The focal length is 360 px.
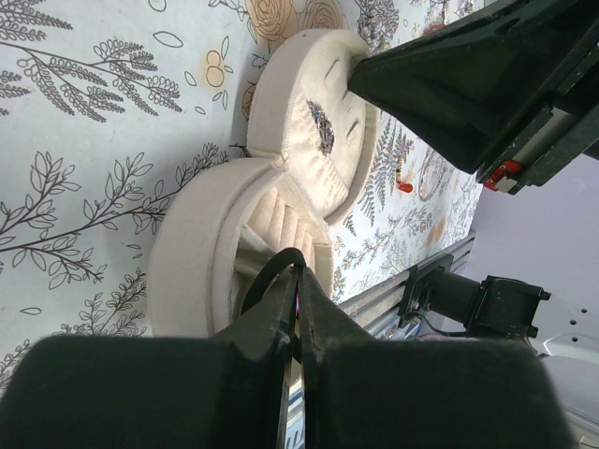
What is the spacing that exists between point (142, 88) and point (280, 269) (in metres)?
0.079

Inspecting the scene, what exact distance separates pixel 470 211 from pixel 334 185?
54.3 cm

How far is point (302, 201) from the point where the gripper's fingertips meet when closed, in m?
0.037

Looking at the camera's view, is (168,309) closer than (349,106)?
Yes

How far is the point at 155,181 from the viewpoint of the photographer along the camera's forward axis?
137mm

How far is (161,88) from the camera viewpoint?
0.128m

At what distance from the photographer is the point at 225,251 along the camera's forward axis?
0.113 metres

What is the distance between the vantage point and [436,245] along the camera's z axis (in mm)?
531

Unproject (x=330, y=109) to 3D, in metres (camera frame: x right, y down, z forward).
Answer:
(0.015, -0.062, 0.189)

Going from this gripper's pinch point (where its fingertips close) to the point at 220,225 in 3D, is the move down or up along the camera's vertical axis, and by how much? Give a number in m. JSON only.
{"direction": "up", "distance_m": 0.020}

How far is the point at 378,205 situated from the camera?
313 millimetres

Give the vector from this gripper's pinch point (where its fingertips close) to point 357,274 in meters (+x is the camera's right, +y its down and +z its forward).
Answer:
(0.053, 0.021, 0.171)

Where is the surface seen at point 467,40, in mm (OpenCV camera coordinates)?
(70, -79, 151)

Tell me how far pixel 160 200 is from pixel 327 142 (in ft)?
0.302

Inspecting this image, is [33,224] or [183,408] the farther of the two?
[33,224]

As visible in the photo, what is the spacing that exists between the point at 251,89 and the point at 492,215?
737 mm

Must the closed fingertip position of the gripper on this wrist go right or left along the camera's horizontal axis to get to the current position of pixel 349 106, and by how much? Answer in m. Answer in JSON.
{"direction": "right", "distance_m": 0.031}

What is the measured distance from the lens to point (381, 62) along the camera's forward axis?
17.9 cm

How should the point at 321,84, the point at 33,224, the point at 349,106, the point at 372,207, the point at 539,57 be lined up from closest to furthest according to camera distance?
the point at 33,224, the point at 539,57, the point at 321,84, the point at 349,106, the point at 372,207

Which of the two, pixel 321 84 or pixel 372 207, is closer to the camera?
pixel 321 84

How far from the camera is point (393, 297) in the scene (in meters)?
0.433

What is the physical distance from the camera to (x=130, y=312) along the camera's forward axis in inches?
5.71

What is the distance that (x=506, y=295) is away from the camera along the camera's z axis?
0.455 metres

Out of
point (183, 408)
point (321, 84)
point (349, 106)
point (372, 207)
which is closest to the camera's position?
point (183, 408)

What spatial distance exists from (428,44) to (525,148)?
0.212ft

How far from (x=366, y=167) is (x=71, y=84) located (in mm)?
164

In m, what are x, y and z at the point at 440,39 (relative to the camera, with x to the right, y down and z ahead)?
(0.064, -0.087, 0.165)
